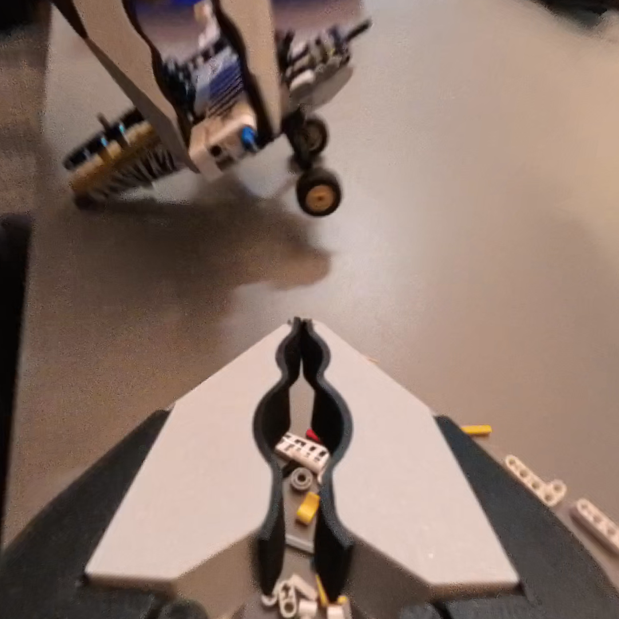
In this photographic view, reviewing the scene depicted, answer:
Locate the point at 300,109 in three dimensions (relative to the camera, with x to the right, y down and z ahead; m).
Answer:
(-0.006, -0.119, 0.301)

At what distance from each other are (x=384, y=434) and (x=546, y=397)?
0.742 ft

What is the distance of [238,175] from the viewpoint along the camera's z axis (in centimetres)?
37.5

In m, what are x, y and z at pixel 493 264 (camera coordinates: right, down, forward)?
(0.129, -0.028, 0.332)

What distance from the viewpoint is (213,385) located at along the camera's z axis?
10.1cm

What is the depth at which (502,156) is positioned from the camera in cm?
39.9

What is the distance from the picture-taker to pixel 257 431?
0.291 ft

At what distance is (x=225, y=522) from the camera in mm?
68

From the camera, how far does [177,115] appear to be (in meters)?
0.22

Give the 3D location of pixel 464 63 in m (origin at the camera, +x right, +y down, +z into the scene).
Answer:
(0.146, -0.228, 0.474)

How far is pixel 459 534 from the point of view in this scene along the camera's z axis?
0.07m

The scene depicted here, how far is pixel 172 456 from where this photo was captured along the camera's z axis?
0.08m

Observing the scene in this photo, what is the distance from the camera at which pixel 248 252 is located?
33.1 centimetres
